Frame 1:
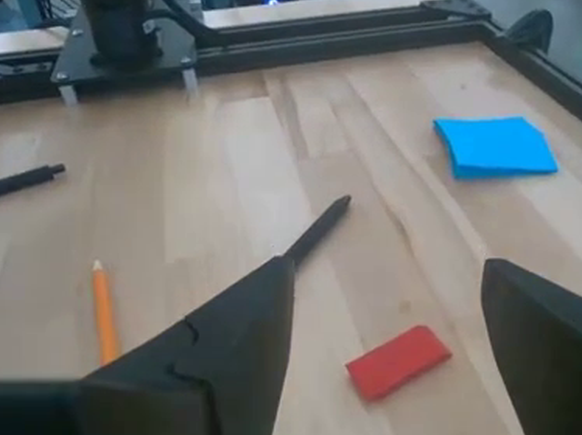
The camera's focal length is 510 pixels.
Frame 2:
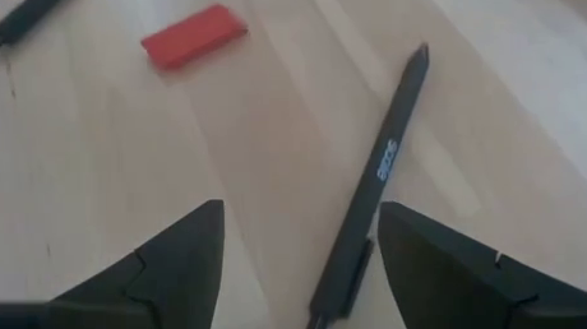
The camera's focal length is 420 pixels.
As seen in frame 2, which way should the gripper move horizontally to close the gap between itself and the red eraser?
Left
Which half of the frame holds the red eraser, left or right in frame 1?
Right
